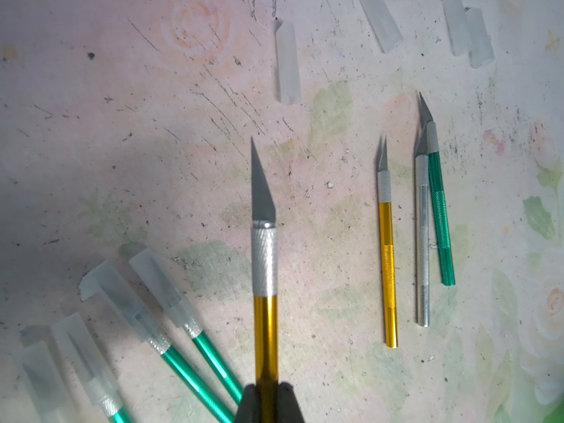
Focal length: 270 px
Q1. What is the longest measurement of the translucent protective cap seen at (78, 346)? Use mm.
A1. 40

Q2. How far does the translucent whitish plastic cap seen at (172, 300) lie from the point of view of this shot? Use mm.
A2. 136

Q3. Please tell me the depth of the green carving knife seen at (427, 148) as seen from the camera. Use mm.
A3. 193

Q4. Where along the depth axis is the translucent protective cap seen at (78, 346), counting from the camera? Use mm.
A4. 125

